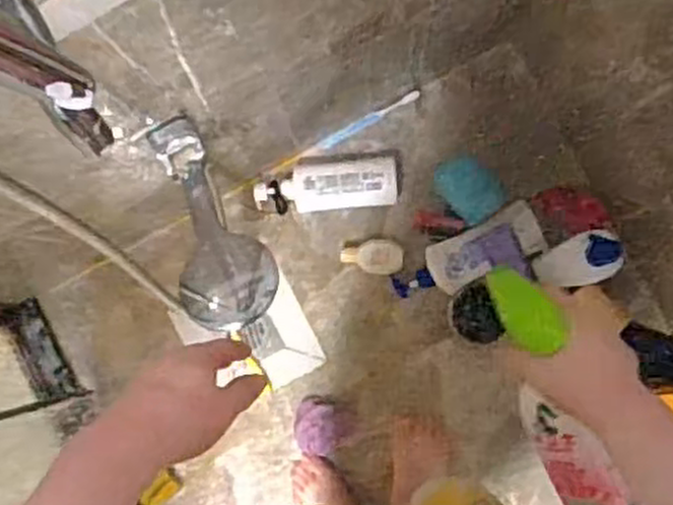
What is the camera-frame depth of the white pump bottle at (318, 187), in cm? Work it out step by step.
Edge pixels: (252, 190), (401, 179)
Physical size across the line of sight ≈ 25.3 cm
Size in pixels = sqrt((401 - 252)^2 + (190 - 179)^2) = 149 px
Focal length ≈ 810 px
Depth = focal length * physical size / size in pixels = 810 * 25.3 / 149 = 137.5 cm
